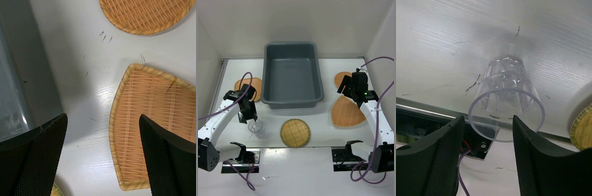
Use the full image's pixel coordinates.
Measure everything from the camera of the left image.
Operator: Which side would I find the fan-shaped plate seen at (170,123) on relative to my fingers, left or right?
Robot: With respect to the fingers, the fan-shaped plate seen at (170,123) is located on the right.
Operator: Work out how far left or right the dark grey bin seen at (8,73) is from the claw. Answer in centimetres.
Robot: The horizontal offset in the image from the tool tip to the dark grey bin seen at (8,73) is 13.1cm to the left.
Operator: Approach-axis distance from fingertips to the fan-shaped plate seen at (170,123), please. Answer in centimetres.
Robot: Looking down the gripper's axis, the fingertips are behind the fan-shaped plate seen at (170,123) by 6.9cm.
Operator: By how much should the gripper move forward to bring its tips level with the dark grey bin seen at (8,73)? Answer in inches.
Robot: Measured along the approach axis, the fingertips are short of the dark grey bin seen at (8,73) by 3.1in.
